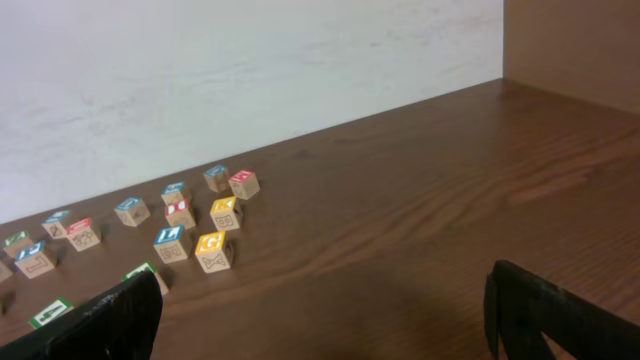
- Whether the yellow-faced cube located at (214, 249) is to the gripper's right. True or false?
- false
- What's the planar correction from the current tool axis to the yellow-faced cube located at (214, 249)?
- The alignment correction needed for the yellow-faced cube located at (214, 249) in the end effector's frame is 11.1 cm left and 14.2 cm down.
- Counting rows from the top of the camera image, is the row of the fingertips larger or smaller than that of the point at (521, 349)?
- The row number is smaller for the fingertips.
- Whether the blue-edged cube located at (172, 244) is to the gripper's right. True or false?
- false
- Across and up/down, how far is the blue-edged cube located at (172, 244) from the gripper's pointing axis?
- The alignment correction needed for the blue-edged cube located at (172, 244) in the gripper's own frame is 17.0 cm left and 15.5 cm down.
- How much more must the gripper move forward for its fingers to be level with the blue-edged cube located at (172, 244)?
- Moving straight along its axis, the tool tip reaches the level of the blue-edged cube located at (172, 244) after 23.8 cm.
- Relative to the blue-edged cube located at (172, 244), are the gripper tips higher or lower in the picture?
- In the picture, the gripper tips appear lower than the blue-edged cube located at (172, 244).
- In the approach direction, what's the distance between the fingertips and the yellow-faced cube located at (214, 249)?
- Along where the gripper points, the separation between its tips and the yellow-faced cube located at (214, 249) is 21.2 cm.
